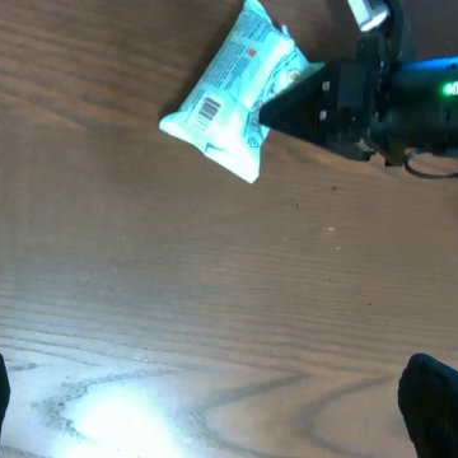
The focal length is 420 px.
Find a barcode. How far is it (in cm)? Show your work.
Position in the image: (211, 106)
Endpoints: (199, 128), (214, 99)
Size in pixels = √((214 - 199)² + (128 - 99)²) = 33 px
Real size ≈ 2.5 cm
Distance = focal length · real size / size in pixels = 420 · 2.5 / 33 = 31.8 cm
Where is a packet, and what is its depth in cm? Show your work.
Position in the image: (258, 62)
Endpoints: (205, 155), (282, 27)
Size in pixels = √((282 - 205)² + (155 - 27)²) = 149 px
Real size ≈ 11.7 cm
Distance = focal length · real size / size in pixels = 420 · 11.7 / 149 = 33.0 cm
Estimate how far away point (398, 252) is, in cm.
37.6
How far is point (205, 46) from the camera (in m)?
0.340
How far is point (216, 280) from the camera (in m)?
0.340
